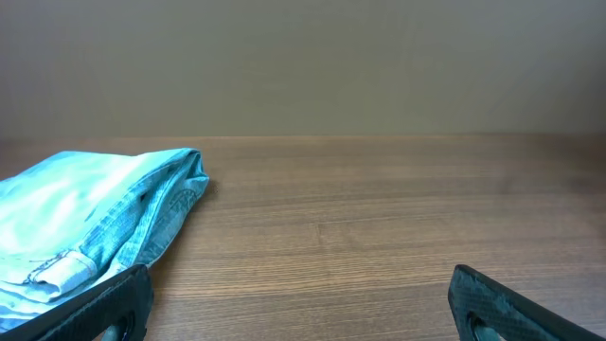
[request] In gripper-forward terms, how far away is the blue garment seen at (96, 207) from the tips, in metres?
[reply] 0.20
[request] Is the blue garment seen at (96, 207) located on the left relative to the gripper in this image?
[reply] yes
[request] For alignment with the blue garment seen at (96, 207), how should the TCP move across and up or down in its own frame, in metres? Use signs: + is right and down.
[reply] (-0.22, 0.10)
